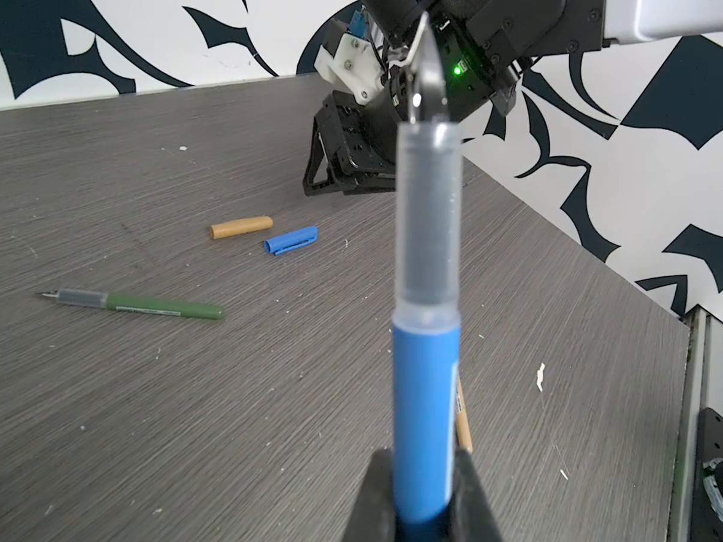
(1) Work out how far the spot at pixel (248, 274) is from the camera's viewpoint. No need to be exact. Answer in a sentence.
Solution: The spot at pixel (248, 274) appears at a camera distance of 15 in.
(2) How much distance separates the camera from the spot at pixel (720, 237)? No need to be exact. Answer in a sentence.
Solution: The camera is separated from the spot at pixel (720, 237) by 20 in.
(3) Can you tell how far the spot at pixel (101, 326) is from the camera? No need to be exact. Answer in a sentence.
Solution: The camera sees the spot at pixel (101, 326) at a depth of 13 in.
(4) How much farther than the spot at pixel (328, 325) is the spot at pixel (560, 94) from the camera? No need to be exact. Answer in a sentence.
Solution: The difference in camera distance, the spot at pixel (560, 94) minus the spot at pixel (328, 325), is 8 in.
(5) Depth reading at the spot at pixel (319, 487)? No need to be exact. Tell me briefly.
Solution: The depth of the spot at pixel (319, 487) is 11 in.
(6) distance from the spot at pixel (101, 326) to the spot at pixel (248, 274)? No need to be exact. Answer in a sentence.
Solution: Between the spot at pixel (101, 326) and the spot at pixel (248, 274), the distance is 4 in.
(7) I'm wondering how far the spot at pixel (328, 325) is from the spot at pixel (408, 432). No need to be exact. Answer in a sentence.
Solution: The real-world distance between the spot at pixel (408, 432) and the spot at pixel (328, 325) is approximately 12 in.
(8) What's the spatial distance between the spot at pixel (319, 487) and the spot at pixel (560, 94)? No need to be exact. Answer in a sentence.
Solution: From the spot at pixel (319, 487) to the spot at pixel (560, 94) it is 24 in.
